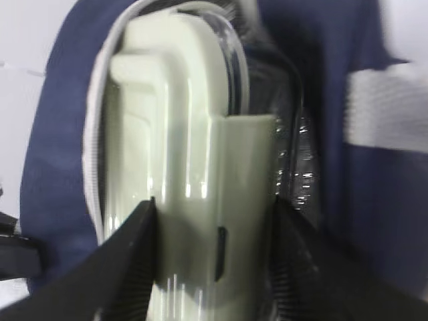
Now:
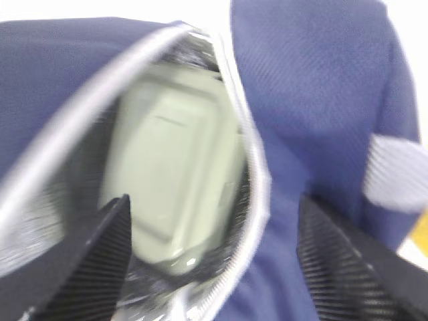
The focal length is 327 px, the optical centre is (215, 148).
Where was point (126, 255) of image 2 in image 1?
on the gripper
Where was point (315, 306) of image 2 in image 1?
on the gripper
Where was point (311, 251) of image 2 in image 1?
on the gripper
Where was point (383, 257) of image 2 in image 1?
on the gripper
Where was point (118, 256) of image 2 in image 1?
on the gripper
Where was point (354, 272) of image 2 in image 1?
on the gripper
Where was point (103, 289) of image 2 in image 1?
on the gripper
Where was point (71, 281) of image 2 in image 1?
on the gripper
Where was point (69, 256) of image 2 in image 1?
on the gripper
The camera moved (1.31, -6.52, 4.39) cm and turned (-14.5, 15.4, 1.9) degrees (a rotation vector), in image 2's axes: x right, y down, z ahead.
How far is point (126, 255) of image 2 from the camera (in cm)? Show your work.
Same point in image 1: it moves with the camera, so can't triangulate
Depth ≈ 11.4 cm
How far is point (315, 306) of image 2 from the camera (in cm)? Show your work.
Same point in image 1: it moves with the camera, so can't triangulate
Depth ≈ 10.5 cm
